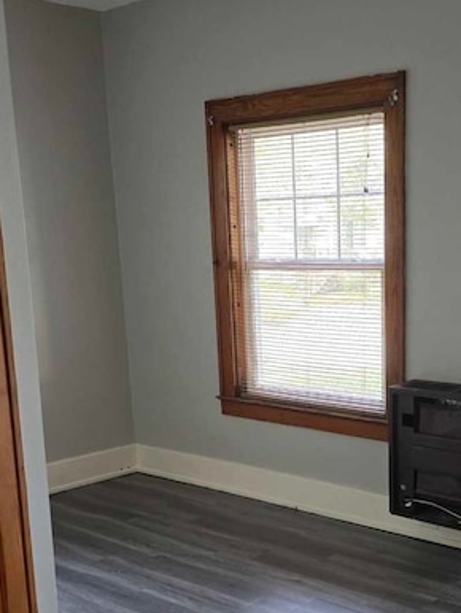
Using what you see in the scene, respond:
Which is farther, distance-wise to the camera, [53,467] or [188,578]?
[53,467]

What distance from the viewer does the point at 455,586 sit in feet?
11.7

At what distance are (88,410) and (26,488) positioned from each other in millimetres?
2586

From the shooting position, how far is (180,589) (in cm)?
367

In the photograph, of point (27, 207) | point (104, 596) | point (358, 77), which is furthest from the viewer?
point (27, 207)

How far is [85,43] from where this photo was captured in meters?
5.40

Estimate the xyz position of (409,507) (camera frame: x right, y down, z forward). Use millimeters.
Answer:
(810, 908, 3985)

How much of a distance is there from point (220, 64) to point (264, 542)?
8.07 feet

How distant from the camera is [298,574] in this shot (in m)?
3.79

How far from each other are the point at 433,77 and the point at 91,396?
8.79 ft

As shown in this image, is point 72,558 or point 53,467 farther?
point 53,467

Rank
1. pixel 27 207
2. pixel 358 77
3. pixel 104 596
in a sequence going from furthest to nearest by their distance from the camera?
pixel 27 207 → pixel 358 77 → pixel 104 596

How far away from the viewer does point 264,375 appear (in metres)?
4.95

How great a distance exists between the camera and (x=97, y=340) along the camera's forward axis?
547 cm

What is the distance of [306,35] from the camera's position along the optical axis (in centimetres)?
449

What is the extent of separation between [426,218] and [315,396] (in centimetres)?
113

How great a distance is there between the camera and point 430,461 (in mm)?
3877

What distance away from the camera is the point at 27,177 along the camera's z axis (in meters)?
5.11

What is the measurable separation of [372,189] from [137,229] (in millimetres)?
1658

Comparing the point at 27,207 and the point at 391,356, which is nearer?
the point at 391,356

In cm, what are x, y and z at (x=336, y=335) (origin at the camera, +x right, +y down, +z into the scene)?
(53, 15, 456)

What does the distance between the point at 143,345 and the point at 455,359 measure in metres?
2.16

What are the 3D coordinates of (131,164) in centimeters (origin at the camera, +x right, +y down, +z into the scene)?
(-57, -81, 543)
